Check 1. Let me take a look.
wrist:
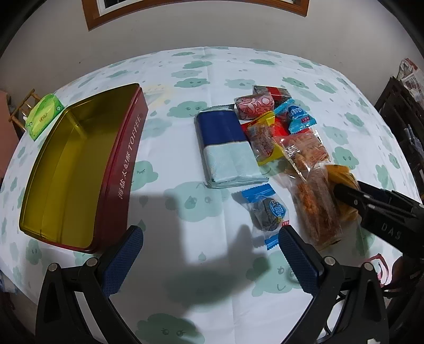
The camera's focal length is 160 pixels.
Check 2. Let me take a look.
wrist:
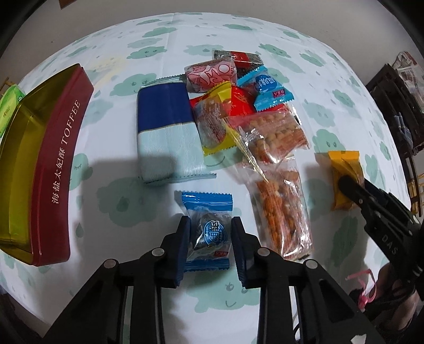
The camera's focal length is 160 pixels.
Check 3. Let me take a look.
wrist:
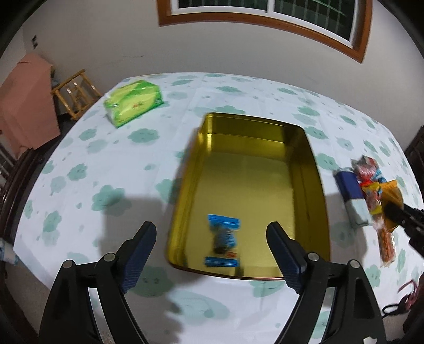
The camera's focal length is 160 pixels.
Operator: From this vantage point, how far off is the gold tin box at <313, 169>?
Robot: ~20.6 cm
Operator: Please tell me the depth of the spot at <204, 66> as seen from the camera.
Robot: ~99.2 cm
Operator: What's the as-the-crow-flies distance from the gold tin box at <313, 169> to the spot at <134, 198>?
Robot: ~27.0 cm
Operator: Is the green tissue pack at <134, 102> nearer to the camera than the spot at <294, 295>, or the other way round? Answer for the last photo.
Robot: the spot at <294, 295>
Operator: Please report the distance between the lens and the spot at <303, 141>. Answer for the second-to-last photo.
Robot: ~14.1 cm
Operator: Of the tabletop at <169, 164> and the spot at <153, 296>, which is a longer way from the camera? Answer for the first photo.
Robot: the tabletop at <169, 164>
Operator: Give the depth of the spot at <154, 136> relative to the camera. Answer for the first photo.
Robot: ~21.0 cm
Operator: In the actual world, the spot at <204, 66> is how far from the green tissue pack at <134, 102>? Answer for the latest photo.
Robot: ~95.2 cm
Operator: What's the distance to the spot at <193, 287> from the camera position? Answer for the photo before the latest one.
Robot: ~11.3 cm
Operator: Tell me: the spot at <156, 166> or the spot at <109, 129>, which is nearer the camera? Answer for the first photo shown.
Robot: the spot at <156, 166>
